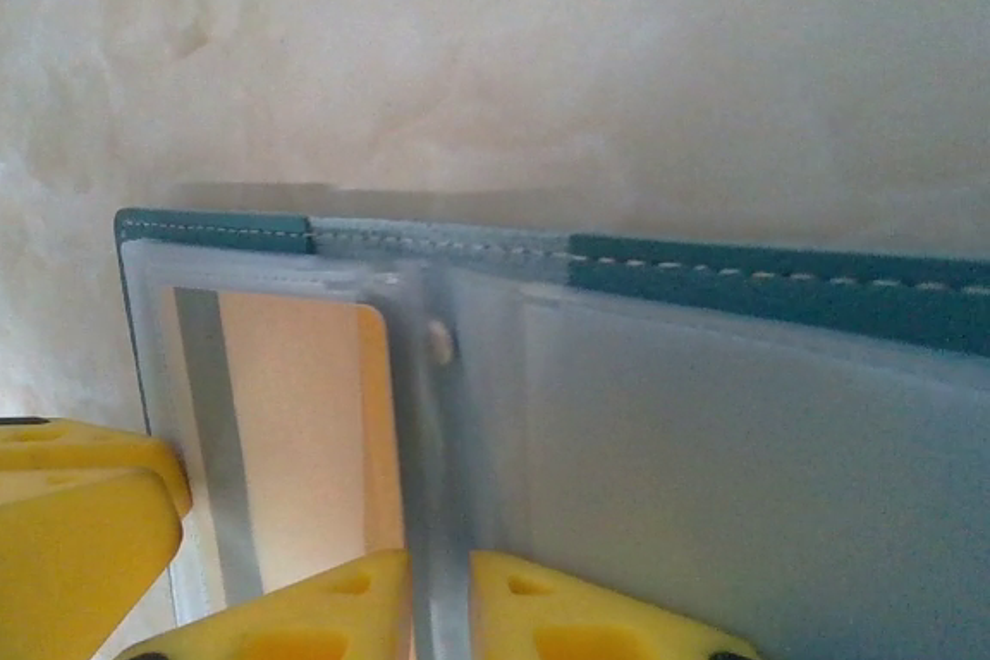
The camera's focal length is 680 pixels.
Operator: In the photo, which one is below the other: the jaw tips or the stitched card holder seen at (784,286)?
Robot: the jaw tips
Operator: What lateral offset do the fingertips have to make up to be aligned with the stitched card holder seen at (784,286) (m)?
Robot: right 0.031 m
